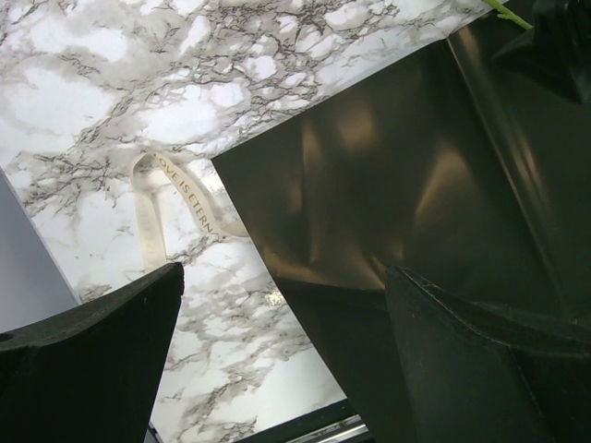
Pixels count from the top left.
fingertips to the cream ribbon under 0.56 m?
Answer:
Yep
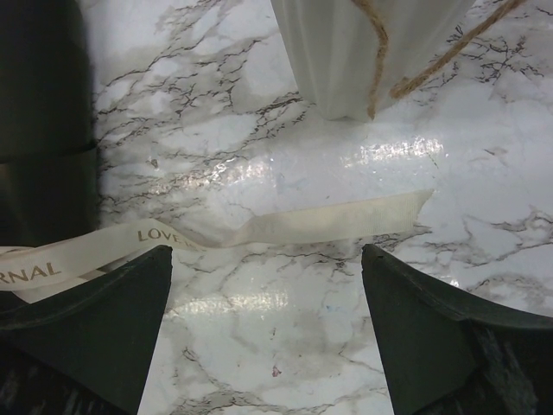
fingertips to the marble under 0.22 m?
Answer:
Yep
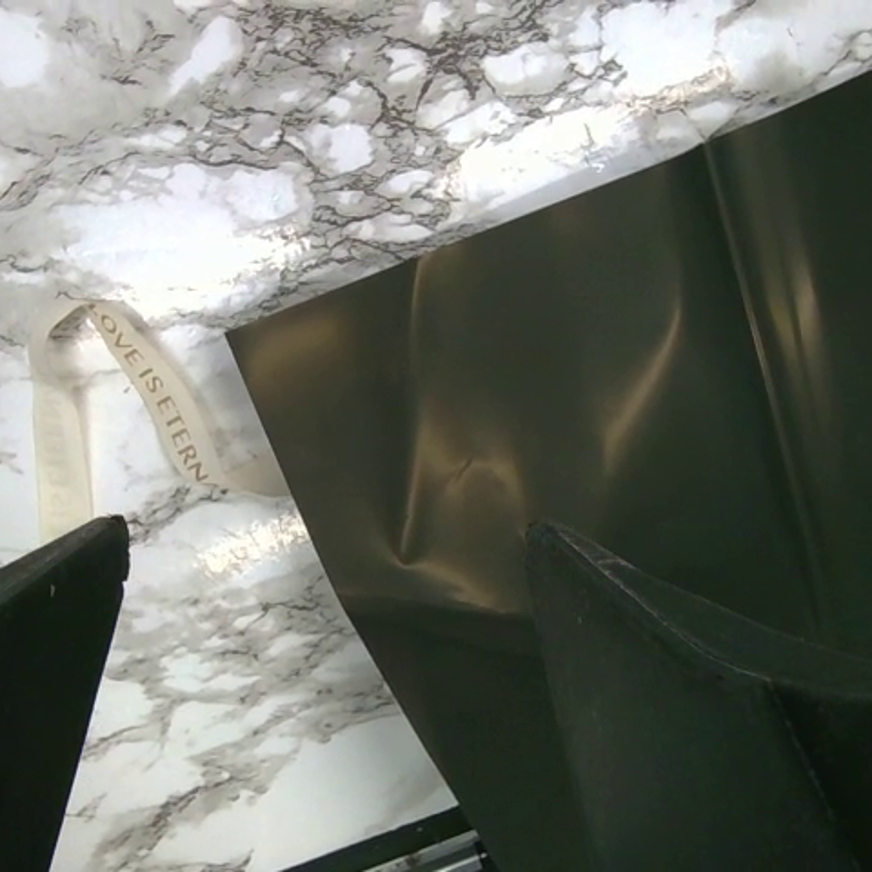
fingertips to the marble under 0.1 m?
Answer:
Nope
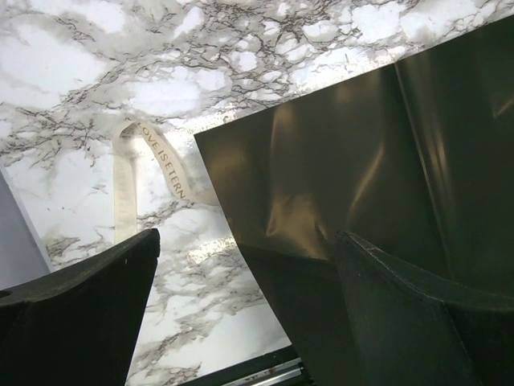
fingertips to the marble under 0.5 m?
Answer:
Yep
